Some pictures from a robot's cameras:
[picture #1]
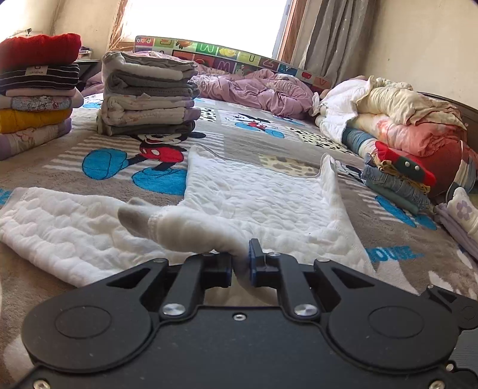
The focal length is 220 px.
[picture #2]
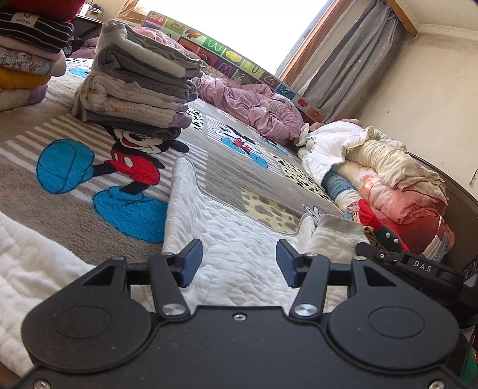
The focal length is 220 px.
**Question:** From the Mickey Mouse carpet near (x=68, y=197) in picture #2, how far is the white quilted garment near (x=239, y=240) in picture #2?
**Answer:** 20.8cm.

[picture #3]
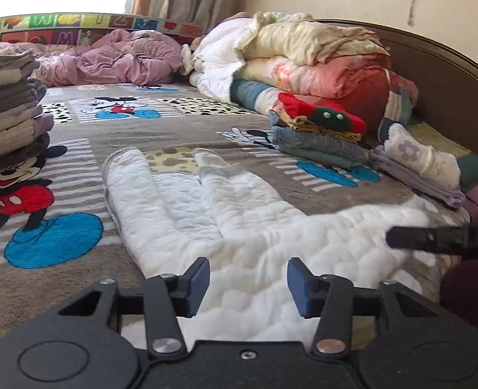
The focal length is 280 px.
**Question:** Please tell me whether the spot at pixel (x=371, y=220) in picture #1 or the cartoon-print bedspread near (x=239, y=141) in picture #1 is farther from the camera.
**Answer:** The cartoon-print bedspread near (x=239, y=141) in picture #1.

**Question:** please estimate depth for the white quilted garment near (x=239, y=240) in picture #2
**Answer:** 28.0cm.

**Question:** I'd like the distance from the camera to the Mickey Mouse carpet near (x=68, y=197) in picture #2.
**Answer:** 17.8cm.

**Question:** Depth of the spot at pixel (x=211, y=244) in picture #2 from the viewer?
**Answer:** 24.3cm.

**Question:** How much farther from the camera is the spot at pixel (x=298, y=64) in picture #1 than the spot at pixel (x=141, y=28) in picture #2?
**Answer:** 50.8cm.

